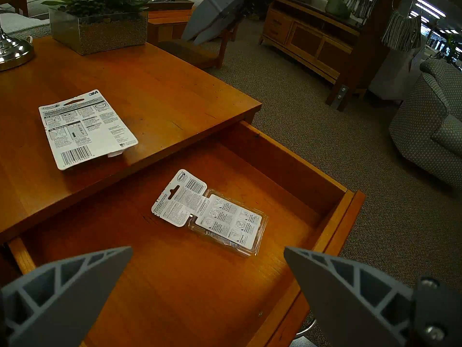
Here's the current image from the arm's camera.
Can you estimate how wide the white card located at (181, 199) actually is in centimetres? A rough figure will do. Answer in JSON. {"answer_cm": 7}
checking depth order, the drawer located at (278, 24) or the white card located at (181, 199) nearer the camera? Answer in JSON. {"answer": "white card"}
